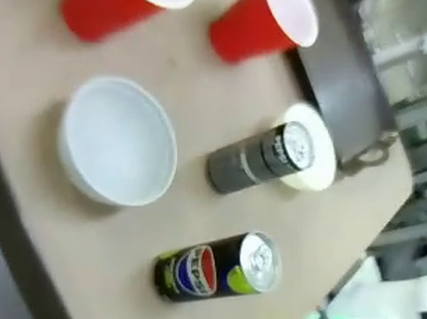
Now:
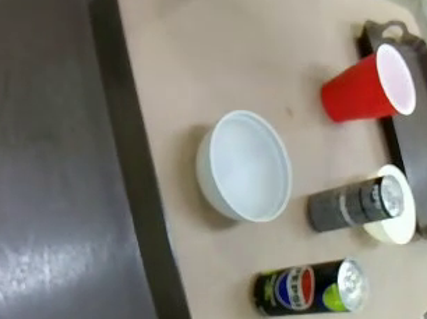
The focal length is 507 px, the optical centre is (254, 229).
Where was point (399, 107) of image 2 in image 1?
[299, 39]
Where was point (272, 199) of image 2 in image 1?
[156, 176]
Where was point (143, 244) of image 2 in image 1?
[8, 258]
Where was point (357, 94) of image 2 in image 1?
[251, 29]
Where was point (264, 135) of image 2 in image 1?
[136, 100]
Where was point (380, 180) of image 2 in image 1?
[282, 129]
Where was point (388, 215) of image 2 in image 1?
[296, 168]
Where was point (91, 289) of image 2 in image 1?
out of view
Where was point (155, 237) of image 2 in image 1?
[19, 249]
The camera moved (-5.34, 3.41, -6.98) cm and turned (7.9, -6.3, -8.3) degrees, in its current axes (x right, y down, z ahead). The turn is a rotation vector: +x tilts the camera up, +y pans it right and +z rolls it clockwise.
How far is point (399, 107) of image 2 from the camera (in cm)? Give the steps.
Same point in image 1: (299, 39)
Lens distortion: too large to triangulate
Depth by eye ≈ 64.3 cm
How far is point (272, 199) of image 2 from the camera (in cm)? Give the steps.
Same point in image 1: (156, 176)
Lens distortion: small
Without the rotation = (156, 176) rotated by (-7.9, 6.3, 8.3) degrees = (217, 237)
Shift in x = 217 - 272 = -55 px
Pixels from centre = 217 - 254 = -37 px
Depth = (focal length × move right - pixels from centre × move ahead) / shift = (507 × (-5.34) - (-37) × (-6.98)) / (-55) = (-2707.38 - 258.26) / (-55) = -2965.64 / (-55) = 53.9 cm
